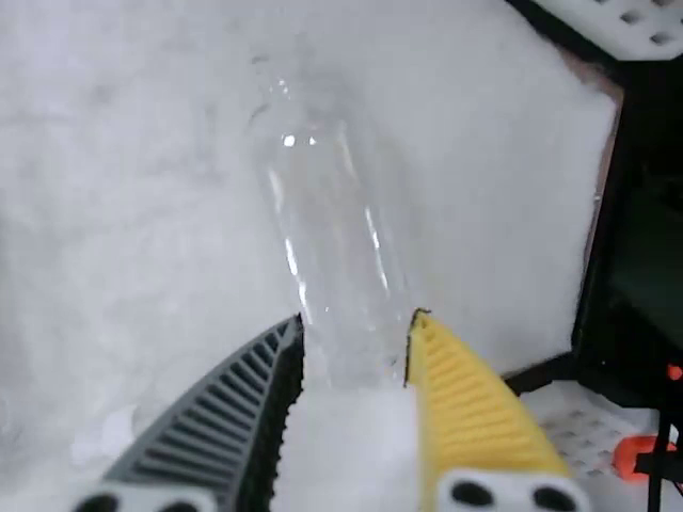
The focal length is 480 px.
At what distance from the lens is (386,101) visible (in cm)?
16.4

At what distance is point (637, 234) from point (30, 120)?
0.22m

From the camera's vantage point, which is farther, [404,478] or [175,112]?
[404,478]

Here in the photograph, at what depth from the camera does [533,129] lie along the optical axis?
16.5 centimetres

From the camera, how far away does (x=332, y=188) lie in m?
0.18

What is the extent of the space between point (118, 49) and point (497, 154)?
0.13 metres

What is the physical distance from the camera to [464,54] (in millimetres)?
157

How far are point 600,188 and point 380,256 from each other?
0.267 feet

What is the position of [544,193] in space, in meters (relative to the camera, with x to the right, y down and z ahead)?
(0.076, -0.020, 0.174)

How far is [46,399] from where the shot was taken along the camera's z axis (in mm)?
225

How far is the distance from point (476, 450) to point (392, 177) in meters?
0.11

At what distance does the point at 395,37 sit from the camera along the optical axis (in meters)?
0.16

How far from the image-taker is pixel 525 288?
189 mm

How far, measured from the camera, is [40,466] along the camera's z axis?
0.810ft

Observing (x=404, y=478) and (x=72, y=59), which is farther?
(x=404, y=478)

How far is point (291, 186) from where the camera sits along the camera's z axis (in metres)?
0.18

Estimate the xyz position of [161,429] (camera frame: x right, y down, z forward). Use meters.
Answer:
(-0.031, 0.033, 0.089)

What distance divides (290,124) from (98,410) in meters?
0.16

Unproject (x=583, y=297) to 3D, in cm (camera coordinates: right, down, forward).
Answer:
(9.8, 1.8, 19.0)

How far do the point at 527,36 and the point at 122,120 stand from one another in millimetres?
137

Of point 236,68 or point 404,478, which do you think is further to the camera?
point 404,478
